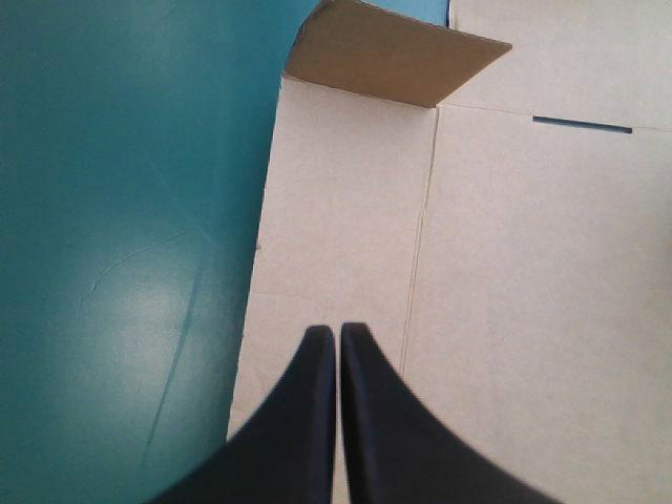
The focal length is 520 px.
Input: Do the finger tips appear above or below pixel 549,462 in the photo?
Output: above
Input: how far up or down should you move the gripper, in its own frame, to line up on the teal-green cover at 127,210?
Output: 3.8 centimeters down
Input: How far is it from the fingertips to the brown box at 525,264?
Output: 22.4 centimeters
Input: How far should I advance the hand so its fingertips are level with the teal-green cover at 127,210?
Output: 21.8 centimeters
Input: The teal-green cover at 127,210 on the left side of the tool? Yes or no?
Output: yes
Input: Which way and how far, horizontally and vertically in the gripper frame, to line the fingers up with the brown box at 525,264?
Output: 11.6 centimeters right / 6.0 centimeters down
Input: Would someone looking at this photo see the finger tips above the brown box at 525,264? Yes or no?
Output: no
